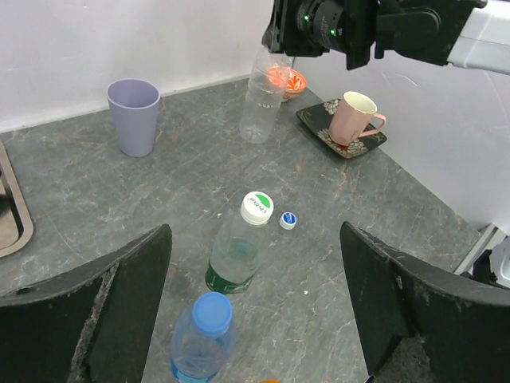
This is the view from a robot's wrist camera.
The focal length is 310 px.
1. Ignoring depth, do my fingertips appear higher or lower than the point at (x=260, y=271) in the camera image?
higher
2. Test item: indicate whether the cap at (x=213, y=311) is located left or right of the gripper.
left
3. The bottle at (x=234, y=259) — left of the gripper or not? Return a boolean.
true
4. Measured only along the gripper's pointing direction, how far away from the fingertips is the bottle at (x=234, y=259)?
roughly 90mm
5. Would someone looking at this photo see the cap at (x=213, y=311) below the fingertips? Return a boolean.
true
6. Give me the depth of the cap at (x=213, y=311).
roughly 245mm
